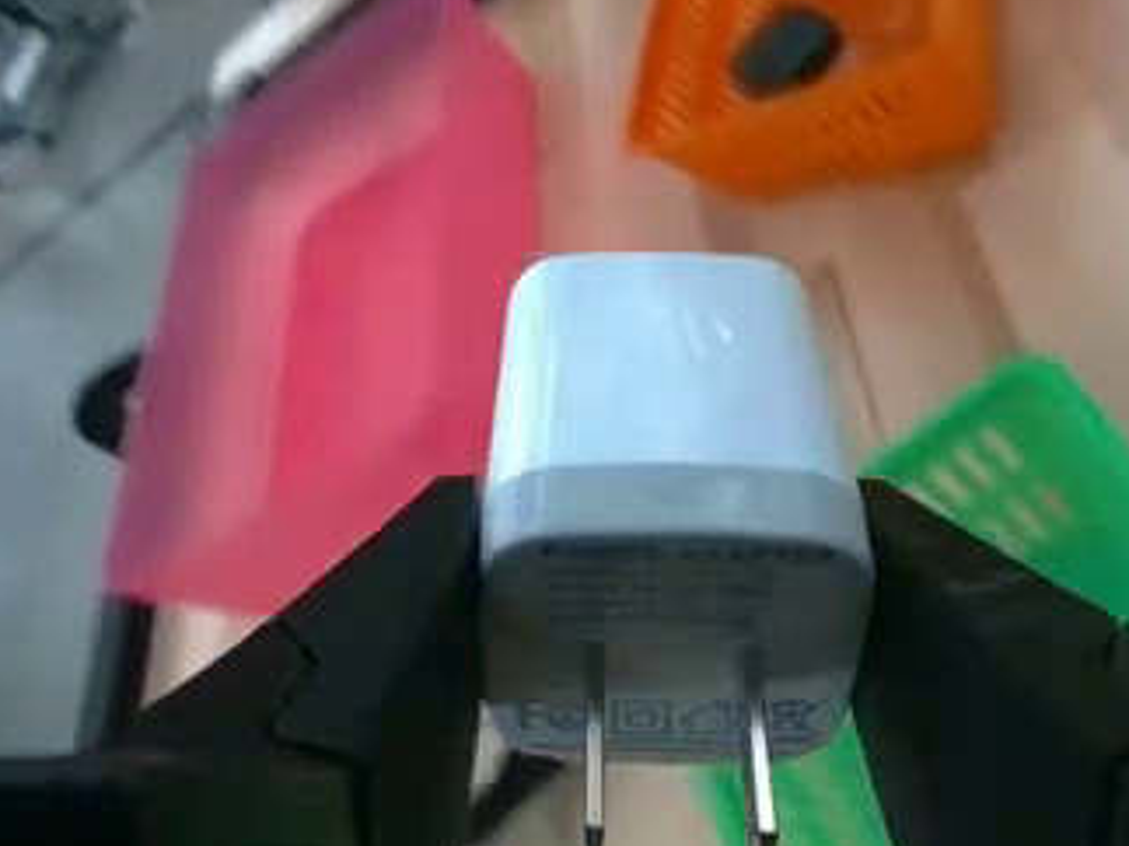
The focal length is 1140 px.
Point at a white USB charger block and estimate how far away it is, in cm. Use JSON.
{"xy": [676, 480], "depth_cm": 8.9}
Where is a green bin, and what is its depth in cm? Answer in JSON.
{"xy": [1074, 550], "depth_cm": 26.8}
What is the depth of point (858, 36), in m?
0.406
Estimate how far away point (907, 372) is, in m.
0.328
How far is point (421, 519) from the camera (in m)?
0.094
